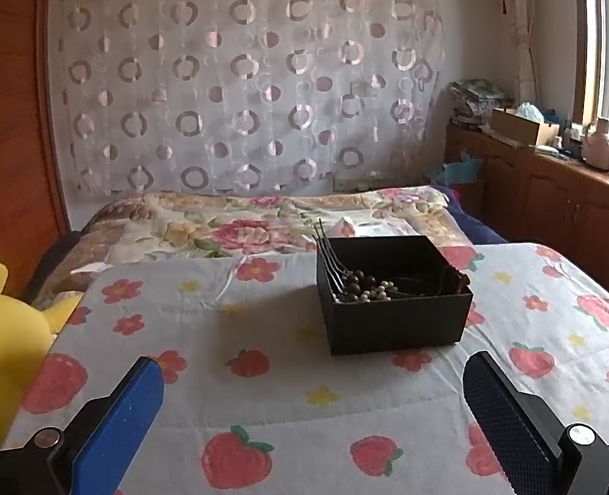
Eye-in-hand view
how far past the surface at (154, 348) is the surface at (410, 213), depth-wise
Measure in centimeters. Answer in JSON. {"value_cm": 100.0}
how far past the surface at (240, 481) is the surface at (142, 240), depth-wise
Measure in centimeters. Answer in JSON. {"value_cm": 86.3}
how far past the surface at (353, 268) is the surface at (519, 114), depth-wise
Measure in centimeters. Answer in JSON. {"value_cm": 119.5}
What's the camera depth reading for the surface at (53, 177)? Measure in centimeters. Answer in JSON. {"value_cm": 104.3}
